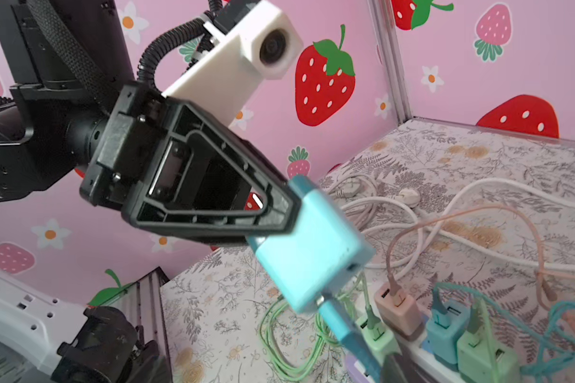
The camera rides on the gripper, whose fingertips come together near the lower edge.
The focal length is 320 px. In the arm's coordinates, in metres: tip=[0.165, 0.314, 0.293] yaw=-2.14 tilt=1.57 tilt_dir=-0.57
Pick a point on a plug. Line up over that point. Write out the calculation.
Plug: at (396, 304)
Where the gripper would land: below the picture
Gap right in the picture: about 0.066 m
Gap up in the picture: about 0.181 m
Picture right, in the arm's axes = (cos(yaw), sin(yaw)) = (cos(-2.14), sin(-2.14)) = (-0.539, -0.842)
Picture up, in the arm's axes = (-sin(yaw), cos(yaw)) = (0.842, -0.539)
Move = gap right * picture right + gap up * picture up = 0.066 * (-0.539, -0.842) + 0.181 * (0.842, -0.539) = (0.117, -0.153) m
Target = tip + move = (0.165, 0.314) + (0.117, -0.153) = (0.282, 0.161) m
Distance to move = sqrt(0.117^2 + (-0.153)^2) = 0.193 m
Lined up before the move (within 0.02 m)? 0.193 >= 0.02, so no
